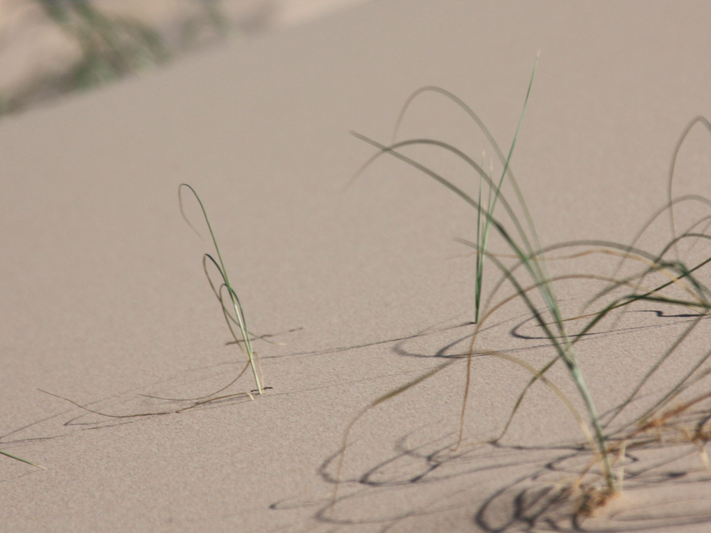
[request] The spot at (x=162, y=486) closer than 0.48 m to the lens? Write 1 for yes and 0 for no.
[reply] 0
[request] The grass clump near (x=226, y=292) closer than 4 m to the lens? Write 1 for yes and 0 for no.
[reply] 1
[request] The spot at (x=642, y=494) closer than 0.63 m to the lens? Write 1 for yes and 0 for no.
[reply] 0
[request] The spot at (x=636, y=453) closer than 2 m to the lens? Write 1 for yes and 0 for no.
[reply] 1
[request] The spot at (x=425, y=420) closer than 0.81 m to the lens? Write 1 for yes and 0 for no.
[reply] 0
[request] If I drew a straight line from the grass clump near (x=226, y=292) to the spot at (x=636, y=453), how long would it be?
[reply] That's roughly 701 mm.
